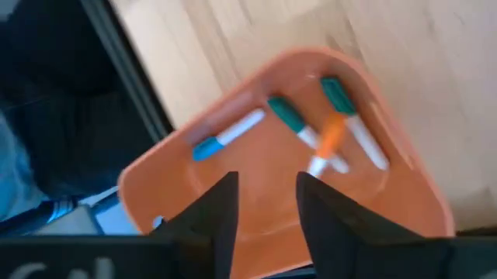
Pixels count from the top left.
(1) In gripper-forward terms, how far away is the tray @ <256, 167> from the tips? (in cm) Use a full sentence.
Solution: Ignoring sideways offset, the tray @ <256, 167> is ahead of the fingertips along the gripper's axis by 12.4 centimeters.
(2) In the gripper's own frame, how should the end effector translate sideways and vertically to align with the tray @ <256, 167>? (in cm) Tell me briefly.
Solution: The gripper should go 0.2 centimeters left and 5.6 centimeters down.
